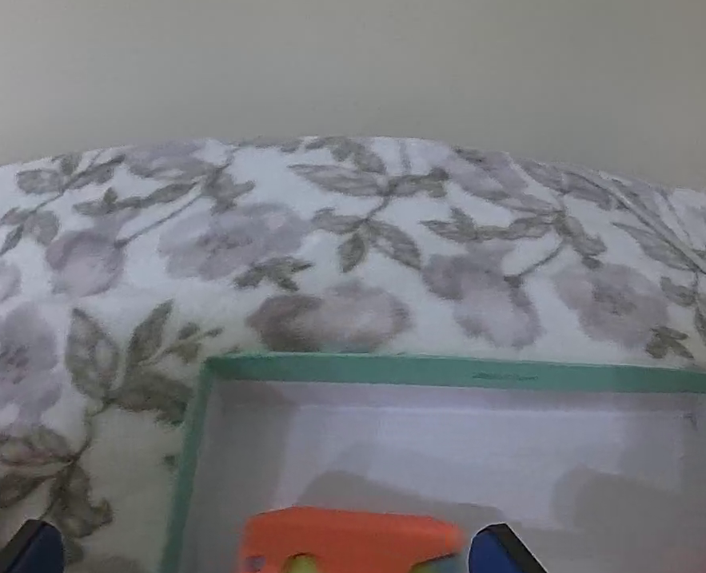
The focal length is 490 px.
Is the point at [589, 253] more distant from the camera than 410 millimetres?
Nope
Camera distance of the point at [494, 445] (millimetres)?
Estimated at 184 millimetres.
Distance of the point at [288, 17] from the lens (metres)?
Roughly 0.291 metres.
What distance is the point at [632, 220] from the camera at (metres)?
Roughly 0.298 metres.
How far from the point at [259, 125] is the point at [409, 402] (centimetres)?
approx 23.7 centimetres
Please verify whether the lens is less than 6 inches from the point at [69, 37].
Nope
